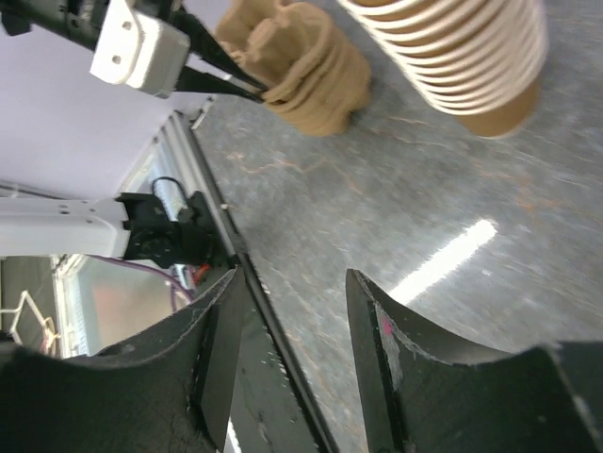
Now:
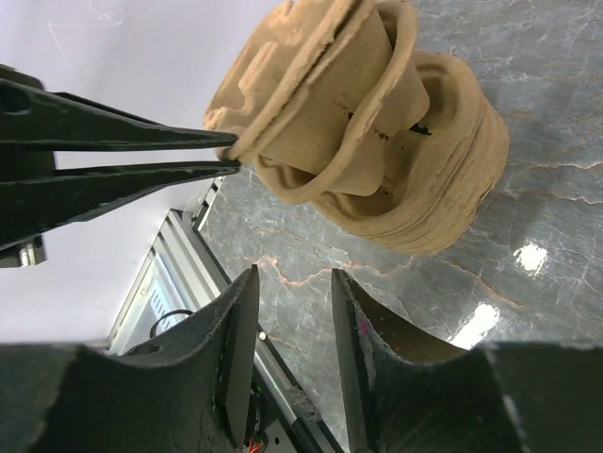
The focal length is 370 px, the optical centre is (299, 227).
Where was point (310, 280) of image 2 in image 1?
[260, 170]
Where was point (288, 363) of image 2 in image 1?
[236, 221]
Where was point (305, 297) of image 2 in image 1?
[255, 181]
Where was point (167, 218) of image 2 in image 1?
[170, 116]
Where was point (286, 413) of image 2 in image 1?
[229, 250]
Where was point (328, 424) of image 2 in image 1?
[250, 256]
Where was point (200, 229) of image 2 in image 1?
[194, 129]
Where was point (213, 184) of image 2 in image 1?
[209, 97]
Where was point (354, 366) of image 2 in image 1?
on the gripper
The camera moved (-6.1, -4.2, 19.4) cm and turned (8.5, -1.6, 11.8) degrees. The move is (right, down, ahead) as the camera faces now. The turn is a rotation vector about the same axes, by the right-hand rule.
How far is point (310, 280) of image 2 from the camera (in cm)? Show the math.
Match in image 1: (260, 170)
Lens distortion: small
With the camera's turn undone = (260, 170) rotated by (-8.5, 1.6, -11.8) degrees = (266, 233)
Parallax in y = 233 - 280 = -47 px
Pixels from centre = 233 - 227 = 6 px
Depth = (focal length · move down - pixels from centre · move ahead) / parallax = (370 · (-4.2) - 6 · 19.4) / (-47) = (-1554 - 116.4) / (-47) = -1670.4 / (-47) = 35.5 cm
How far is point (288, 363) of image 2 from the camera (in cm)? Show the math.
Match in image 1: (236, 221)
Lens distortion: small
With the camera's turn undone = (236, 221) rotated by (-8.5, 1.6, -11.8) degrees = (252, 288)
Parallax in y = 288 - 363 = -75 px
Pixels from centre = 288 - 227 = 61 px
Depth = (focal length · move down - pixels from centre · move ahead) / parallax = (370 · (-4.2) - 61 · 19.4) / (-75) = (-1554 - 1183.4) / (-75) = -2737.4 / (-75) = 36.5 cm
